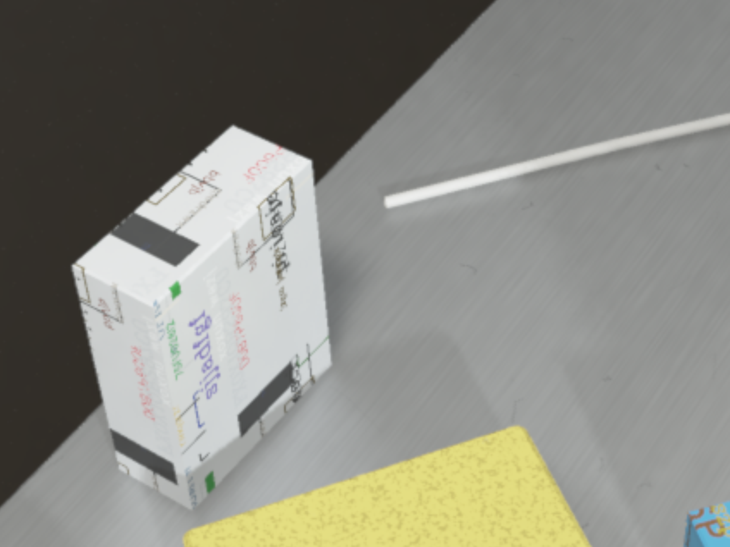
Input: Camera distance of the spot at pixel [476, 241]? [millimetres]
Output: Approx. 632 millimetres
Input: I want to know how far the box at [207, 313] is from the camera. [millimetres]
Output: Approx. 517 millimetres
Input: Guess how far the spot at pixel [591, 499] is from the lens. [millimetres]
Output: Approx. 551 millimetres
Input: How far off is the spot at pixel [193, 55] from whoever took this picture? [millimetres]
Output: Approx. 1078 millimetres
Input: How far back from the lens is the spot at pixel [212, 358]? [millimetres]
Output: Approx. 529 millimetres
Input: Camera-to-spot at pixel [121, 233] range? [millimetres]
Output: Approx. 513 millimetres
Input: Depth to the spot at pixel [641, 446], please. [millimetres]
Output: Approx. 564 millimetres
